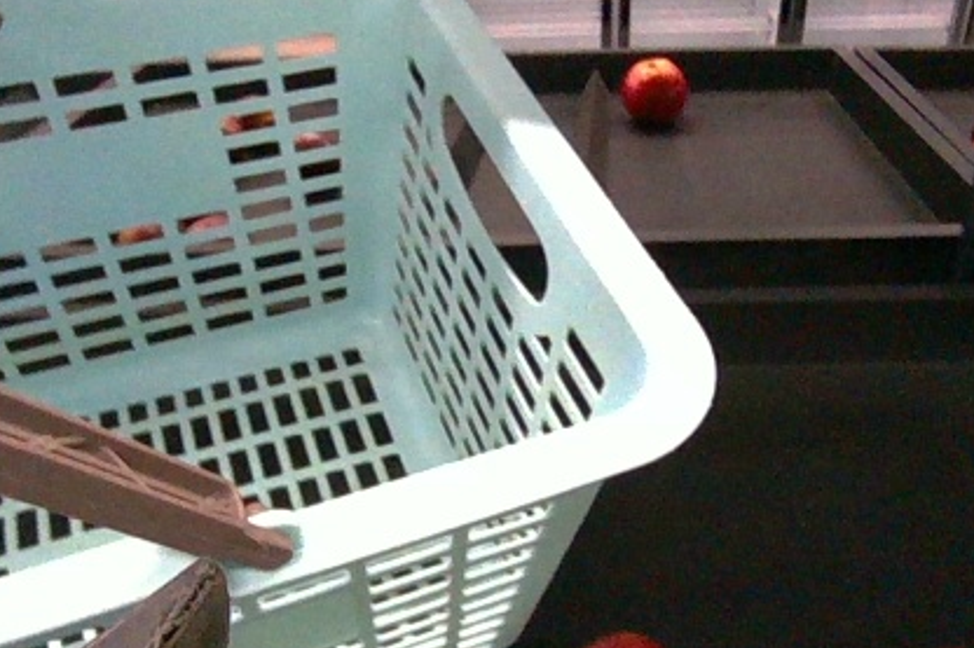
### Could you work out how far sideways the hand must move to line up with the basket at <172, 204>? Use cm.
left by 17.5 cm

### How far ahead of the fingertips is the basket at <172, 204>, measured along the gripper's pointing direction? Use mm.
334 mm

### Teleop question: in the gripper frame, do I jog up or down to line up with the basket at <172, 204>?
down

